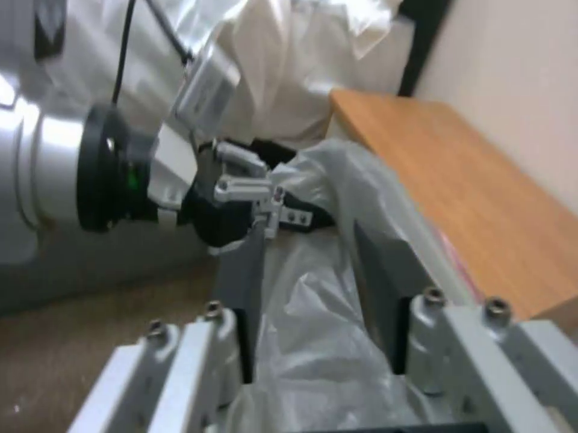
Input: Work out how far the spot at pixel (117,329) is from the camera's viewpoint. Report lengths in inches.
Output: About 23.6 in from the camera.
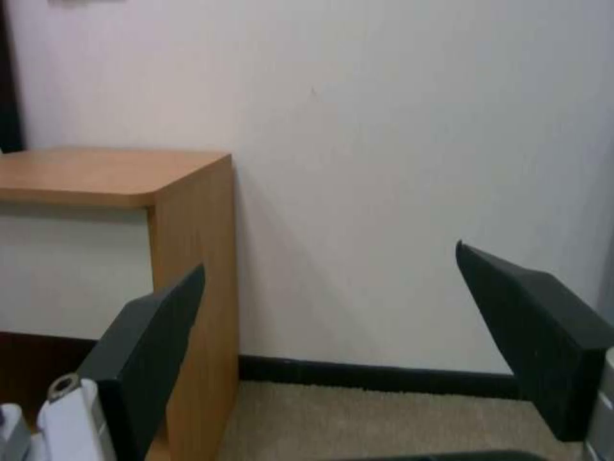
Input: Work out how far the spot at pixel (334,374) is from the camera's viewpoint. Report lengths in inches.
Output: About 31.0 in from the camera.
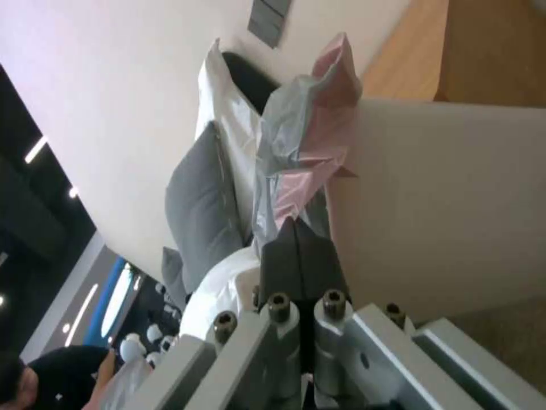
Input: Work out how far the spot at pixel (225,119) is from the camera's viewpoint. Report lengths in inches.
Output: About 33.1 in from the camera.
